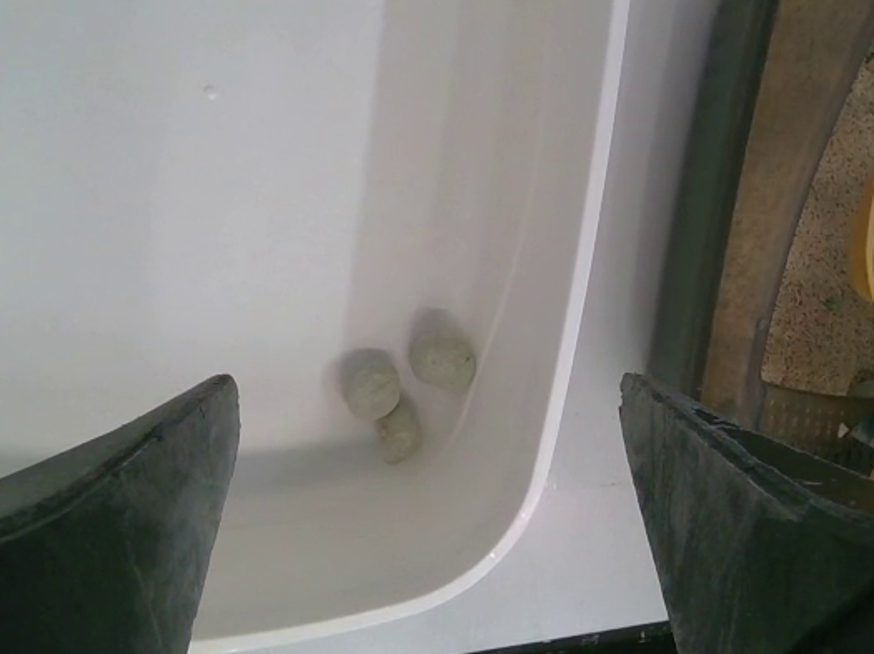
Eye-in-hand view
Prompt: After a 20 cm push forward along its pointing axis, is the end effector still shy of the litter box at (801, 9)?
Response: yes

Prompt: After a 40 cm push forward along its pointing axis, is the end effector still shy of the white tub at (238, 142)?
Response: no

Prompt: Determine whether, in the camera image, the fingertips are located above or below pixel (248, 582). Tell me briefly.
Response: The fingertips appear above pixel (248, 582) in the camera image.

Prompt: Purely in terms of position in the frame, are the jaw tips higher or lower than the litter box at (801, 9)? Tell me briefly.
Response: The jaw tips are lower in the frame.

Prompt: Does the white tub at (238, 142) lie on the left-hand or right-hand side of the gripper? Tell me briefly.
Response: From what I can see, left.

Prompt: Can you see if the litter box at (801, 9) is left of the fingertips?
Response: no

